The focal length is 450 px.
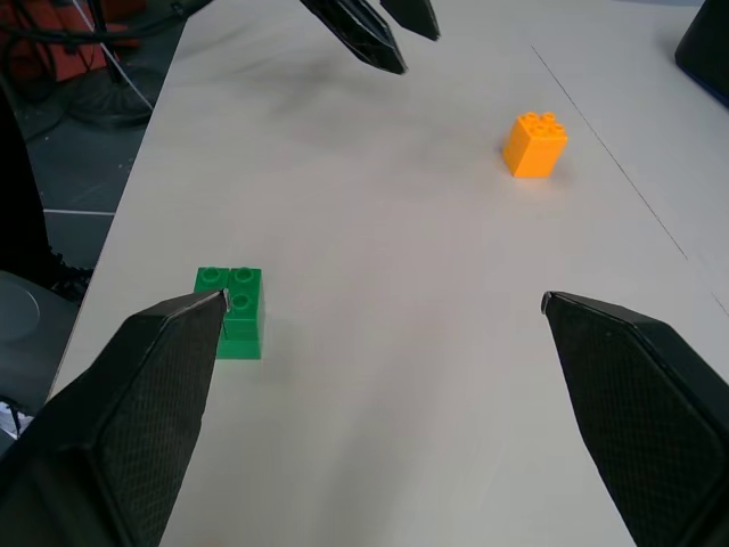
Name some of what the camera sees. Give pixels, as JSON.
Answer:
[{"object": "green cube", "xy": [232, 309]}]

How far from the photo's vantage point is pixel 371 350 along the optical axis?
23.6 centimetres

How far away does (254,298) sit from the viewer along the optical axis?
204 millimetres

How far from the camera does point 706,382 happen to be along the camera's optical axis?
0.200 ft

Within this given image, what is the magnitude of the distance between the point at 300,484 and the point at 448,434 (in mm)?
71

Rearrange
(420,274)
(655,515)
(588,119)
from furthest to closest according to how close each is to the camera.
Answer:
1. (588,119)
2. (420,274)
3. (655,515)

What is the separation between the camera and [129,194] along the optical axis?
0.300m

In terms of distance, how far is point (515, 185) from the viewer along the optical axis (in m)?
0.336

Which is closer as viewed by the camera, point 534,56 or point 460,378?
point 460,378

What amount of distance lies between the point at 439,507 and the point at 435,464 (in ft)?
0.059

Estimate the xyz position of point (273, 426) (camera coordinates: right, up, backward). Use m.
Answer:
(-0.039, -0.071, -0.206)

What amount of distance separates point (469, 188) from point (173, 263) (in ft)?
0.687

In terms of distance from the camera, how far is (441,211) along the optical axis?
1.019 ft

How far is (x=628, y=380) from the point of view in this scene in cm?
7.1

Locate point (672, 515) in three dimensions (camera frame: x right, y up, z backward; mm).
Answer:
(43, -33, -61)

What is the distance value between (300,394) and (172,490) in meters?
0.148

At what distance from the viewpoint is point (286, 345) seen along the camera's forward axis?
0.234 m

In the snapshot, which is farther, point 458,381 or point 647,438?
point 458,381
